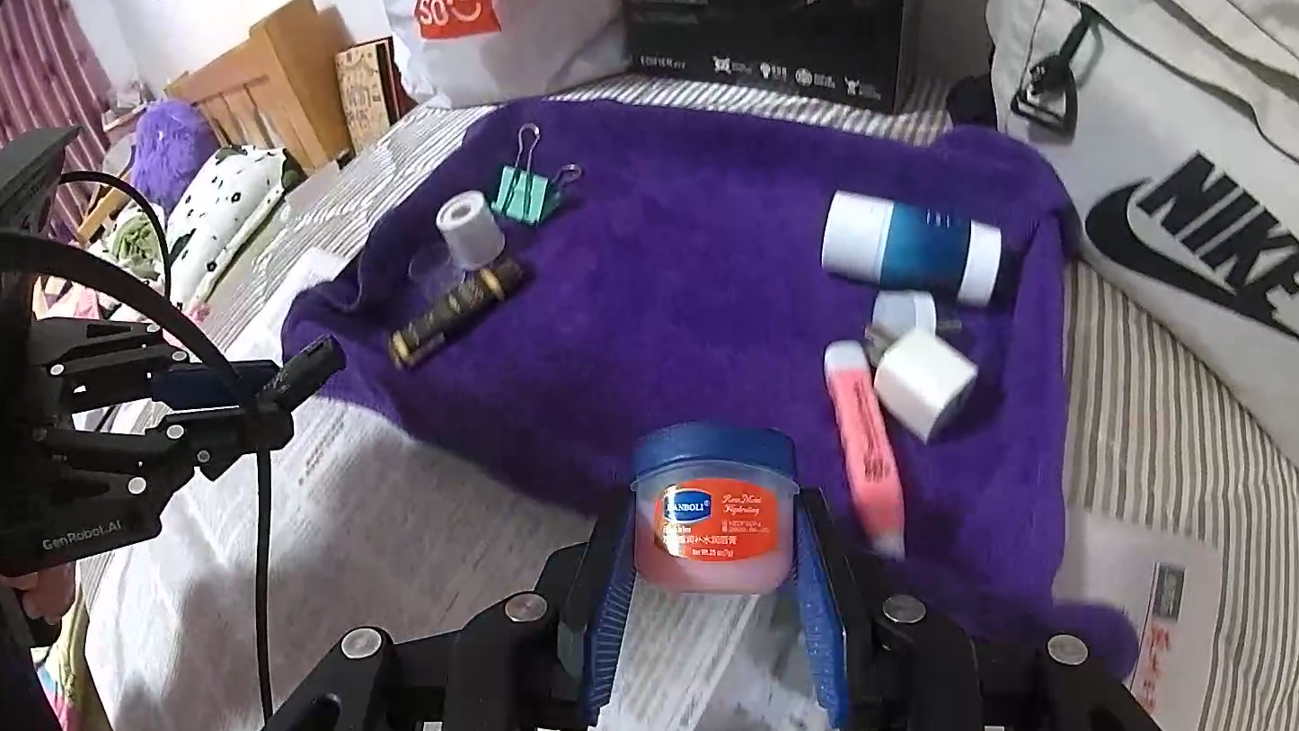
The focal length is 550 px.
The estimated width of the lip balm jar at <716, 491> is 3.3 cm.
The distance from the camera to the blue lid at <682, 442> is 11.4 cm.
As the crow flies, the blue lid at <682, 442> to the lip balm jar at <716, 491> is 1.3 cm.
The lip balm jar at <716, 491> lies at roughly 10.8 cm from the camera.
